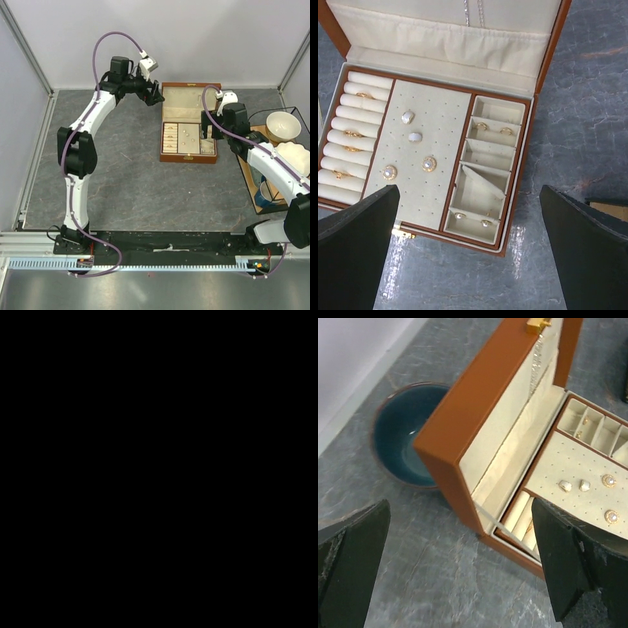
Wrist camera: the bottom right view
The teal bowl at (404,440) lies at roughly 14 in from the camera.
The point at (348,454) is at a depth of 14 in.
From the viewpoint of this photo, the point at (607,504) is 12 in away.
The point at (592,363) sits 17 in from the camera.
The 3D distance between the teal bowl at (404,440) and the point at (607,504) comes to 10 in.
